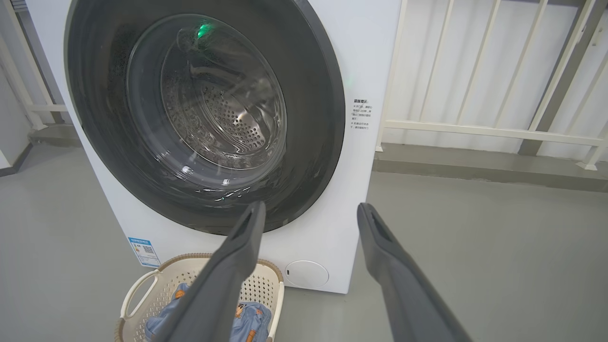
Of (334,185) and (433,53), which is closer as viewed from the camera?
(334,185)

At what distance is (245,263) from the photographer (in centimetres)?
8.4

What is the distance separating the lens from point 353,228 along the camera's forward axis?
47.4 centimetres

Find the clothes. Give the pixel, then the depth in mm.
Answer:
[249,323], 459 mm

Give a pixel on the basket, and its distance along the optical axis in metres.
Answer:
[161,275], 0.503 metres

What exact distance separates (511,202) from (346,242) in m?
0.937

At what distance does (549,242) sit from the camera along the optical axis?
0.761m

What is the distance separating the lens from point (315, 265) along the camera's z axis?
540 millimetres

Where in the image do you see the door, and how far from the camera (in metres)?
[95,118], 0.408 metres

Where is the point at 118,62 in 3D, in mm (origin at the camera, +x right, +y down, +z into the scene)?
(-301, -176, 376)

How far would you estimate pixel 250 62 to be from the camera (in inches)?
14.84

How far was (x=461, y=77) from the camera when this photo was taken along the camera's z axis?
1124mm

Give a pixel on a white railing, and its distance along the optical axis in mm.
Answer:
(479, 128), 1165 mm

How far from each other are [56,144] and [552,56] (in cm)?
267.6

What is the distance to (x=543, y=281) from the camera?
624 mm

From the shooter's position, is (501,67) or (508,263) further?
(501,67)

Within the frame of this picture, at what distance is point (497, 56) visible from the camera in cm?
104.4

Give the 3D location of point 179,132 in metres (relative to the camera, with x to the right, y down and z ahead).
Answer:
(-0.250, -0.076, 0.479)

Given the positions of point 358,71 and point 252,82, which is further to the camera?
point 252,82

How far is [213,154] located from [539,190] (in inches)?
56.58

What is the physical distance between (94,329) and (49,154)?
1.328 metres
